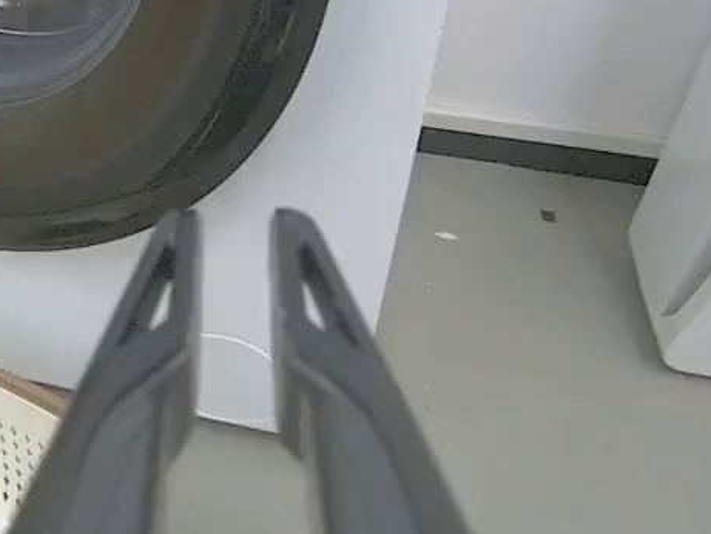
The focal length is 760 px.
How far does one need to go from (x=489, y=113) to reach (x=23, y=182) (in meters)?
0.699

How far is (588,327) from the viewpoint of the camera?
87.8cm

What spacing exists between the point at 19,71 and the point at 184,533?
390 millimetres

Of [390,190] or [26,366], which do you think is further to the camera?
[26,366]

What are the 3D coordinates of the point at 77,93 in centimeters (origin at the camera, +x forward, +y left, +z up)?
(44.5, 17.2, 10.8)

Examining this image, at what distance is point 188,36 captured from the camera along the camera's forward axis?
0.403 m

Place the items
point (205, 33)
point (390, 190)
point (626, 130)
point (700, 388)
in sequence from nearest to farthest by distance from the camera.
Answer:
point (205, 33) → point (390, 190) → point (700, 388) → point (626, 130)

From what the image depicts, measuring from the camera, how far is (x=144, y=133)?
1.443ft

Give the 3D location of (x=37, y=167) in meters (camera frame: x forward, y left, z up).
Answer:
(0.467, 0.207, 0.064)

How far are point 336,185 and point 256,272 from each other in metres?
0.099

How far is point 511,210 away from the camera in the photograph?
39.94 inches

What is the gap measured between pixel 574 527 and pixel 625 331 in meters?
0.258

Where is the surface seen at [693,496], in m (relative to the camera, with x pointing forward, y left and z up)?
(0.739, -0.289, -0.197)

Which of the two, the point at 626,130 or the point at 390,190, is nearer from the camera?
the point at 390,190

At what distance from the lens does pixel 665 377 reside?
838 millimetres

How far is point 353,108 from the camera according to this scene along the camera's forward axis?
0.449m

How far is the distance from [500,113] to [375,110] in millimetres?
619

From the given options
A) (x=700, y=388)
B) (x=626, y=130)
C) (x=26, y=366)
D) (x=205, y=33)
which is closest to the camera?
(x=205, y=33)

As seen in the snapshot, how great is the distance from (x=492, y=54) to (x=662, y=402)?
446mm

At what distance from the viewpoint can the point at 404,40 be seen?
41.7cm

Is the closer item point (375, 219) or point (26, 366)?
point (375, 219)

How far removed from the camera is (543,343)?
852 millimetres

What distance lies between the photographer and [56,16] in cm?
46.7
